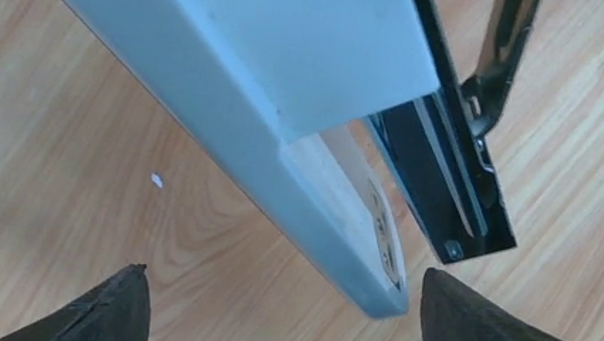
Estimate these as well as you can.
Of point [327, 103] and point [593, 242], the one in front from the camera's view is point [327, 103].
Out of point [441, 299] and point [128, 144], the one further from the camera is point [128, 144].
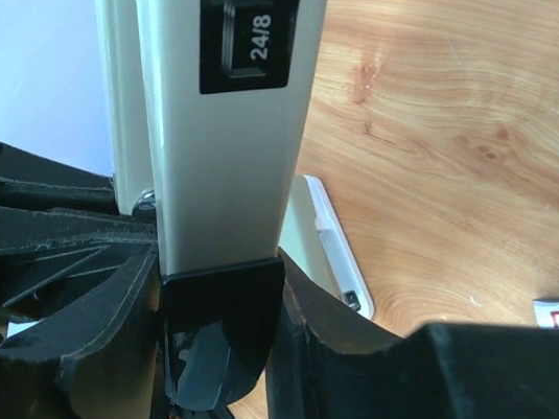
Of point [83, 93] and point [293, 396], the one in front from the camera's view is point [293, 396].
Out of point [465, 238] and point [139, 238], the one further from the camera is point [465, 238].
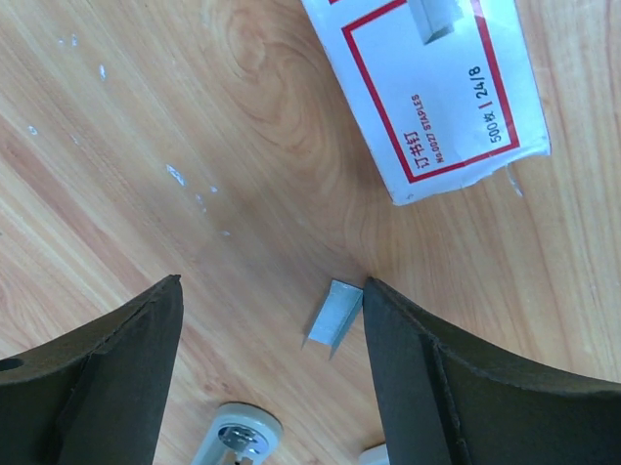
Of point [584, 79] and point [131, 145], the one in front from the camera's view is point [584, 79].
